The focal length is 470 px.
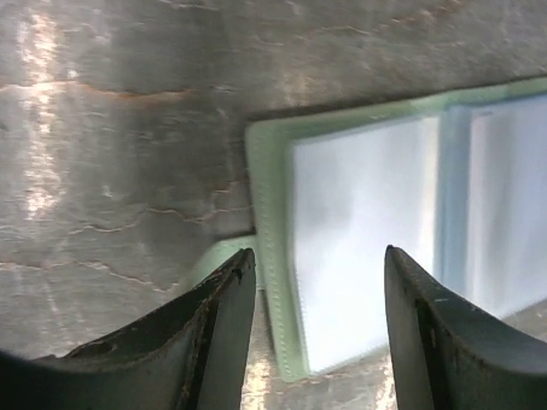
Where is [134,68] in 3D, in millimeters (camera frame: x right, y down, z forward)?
(-40, -40, 144)

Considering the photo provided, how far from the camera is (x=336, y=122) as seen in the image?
163 mm

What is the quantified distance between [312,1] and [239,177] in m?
0.061

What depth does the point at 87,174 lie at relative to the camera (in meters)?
0.151

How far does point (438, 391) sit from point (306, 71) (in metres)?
0.109

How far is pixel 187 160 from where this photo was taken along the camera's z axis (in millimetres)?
157

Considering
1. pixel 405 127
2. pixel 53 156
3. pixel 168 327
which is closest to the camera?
pixel 168 327

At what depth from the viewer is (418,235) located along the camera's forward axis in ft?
0.615

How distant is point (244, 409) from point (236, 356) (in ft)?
0.298

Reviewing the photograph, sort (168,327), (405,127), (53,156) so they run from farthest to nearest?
(405,127) → (53,156) → (168,327)

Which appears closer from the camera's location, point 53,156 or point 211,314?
point 211,314

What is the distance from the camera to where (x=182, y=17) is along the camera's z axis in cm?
14.1

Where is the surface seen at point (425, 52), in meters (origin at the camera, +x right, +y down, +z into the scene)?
(0.054, -0.054, 0.162)

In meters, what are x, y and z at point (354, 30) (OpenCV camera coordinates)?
(0.027, -0.058, 0.154)

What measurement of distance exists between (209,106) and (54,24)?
0.047 meters

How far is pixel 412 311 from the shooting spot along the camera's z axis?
103mm

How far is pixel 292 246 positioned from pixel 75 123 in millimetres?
82

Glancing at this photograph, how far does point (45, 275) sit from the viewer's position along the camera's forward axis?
0.523 ft

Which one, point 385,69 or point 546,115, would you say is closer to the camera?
point 385,69

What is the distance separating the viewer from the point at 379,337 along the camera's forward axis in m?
0.201

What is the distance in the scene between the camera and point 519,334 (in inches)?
3.33

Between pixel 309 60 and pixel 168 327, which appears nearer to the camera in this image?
pixel 168 327
